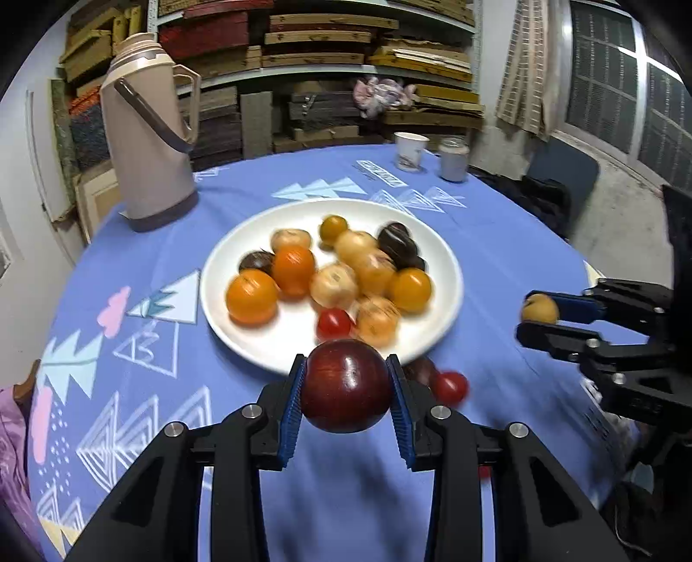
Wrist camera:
<question>How far apart are the point at [476, 152] and the point at [381, 447] in real space, point to point?</question>
<answer>1.984m</answer>
<question>Which object, the point at [476, 152] or the point at [330, 88], has more distance to the camera?</question>
<answer>The point at [476, 152]</answer>
<question>Depth order question: does the point at [517, 114] come after the point at [125, 378] going away from the camera? Reply YES or NO.</question>
<answer>YES</answer>
<question>Let me know whether the point at [155, 221] is farther from the camera than 0.59m. Reply YES or NO.</question>
<answer>NO</answer>
<question>What's the range from the camera to the point at [395, 458]?</question>
<answer>0.159m</answer>
<question>Checking: how far is the point at [125, 378] from the point at [330, 88]?</question>
<answer>1.560m</answer>
